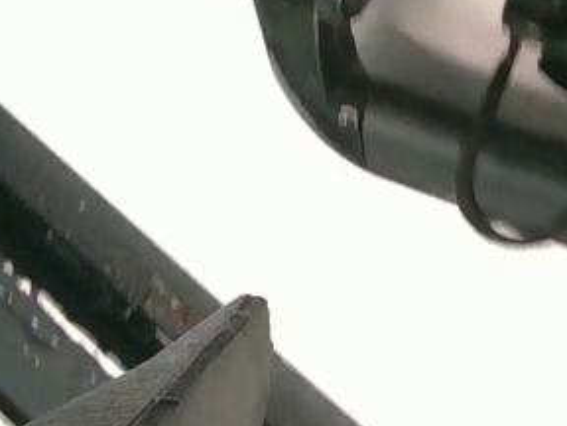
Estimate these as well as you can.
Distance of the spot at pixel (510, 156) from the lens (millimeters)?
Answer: 178
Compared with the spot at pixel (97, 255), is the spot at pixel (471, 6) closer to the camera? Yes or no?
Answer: Yes
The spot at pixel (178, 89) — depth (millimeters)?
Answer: 245
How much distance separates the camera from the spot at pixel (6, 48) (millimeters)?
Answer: 273
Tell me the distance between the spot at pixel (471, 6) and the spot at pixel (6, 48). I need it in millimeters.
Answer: 145
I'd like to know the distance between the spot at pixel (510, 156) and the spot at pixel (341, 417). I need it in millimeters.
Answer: 98
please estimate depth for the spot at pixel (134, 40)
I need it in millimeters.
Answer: 249
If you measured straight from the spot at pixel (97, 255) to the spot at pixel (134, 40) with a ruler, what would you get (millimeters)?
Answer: 73
